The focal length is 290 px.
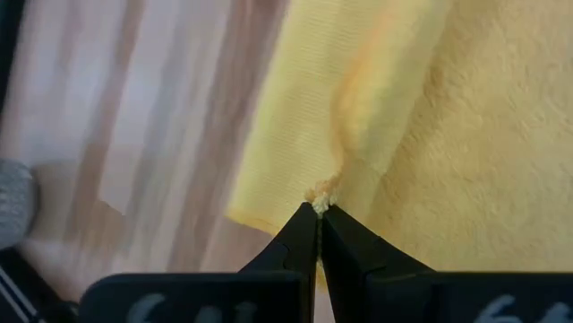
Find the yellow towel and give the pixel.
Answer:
(320, 190)

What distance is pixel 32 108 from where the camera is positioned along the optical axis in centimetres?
31.4

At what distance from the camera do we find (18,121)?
1.074 feet

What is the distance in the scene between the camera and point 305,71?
0.510 feet

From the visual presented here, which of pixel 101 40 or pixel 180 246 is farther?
pixel 101 40

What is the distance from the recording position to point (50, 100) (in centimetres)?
29.7

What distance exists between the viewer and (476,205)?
12.0cm

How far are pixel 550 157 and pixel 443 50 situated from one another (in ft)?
0.196

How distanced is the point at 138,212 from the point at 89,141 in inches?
3.73

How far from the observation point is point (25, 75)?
32.6cm

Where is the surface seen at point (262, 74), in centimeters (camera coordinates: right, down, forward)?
(-1.6, -5.5, 17.6)

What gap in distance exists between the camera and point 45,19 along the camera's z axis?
0.313 meters

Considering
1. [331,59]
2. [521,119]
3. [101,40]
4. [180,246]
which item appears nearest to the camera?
[521,119]

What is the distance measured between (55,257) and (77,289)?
47 mm

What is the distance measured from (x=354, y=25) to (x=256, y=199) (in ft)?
0.346

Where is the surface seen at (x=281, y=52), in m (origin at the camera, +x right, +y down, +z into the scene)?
(-0.004, -0.063, 0.162)

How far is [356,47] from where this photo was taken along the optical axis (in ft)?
0.472

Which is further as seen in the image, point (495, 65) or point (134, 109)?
point (134, 109)
